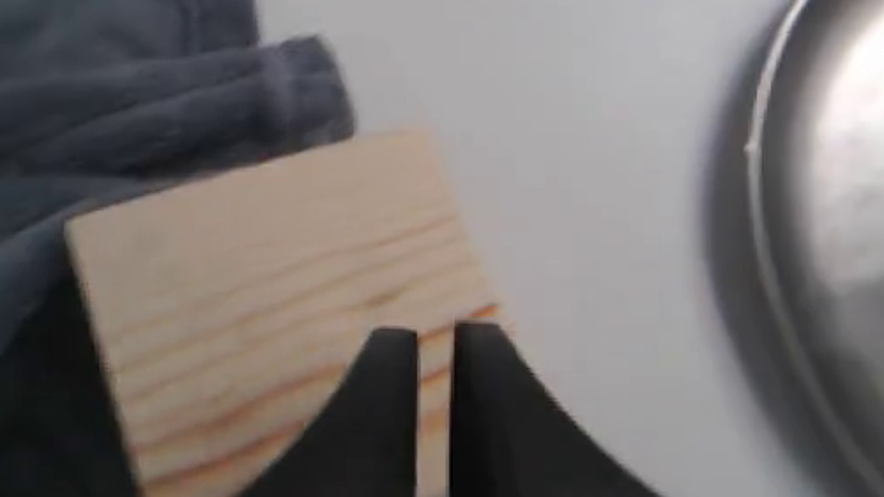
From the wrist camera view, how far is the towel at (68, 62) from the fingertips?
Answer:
approx. 206 mm
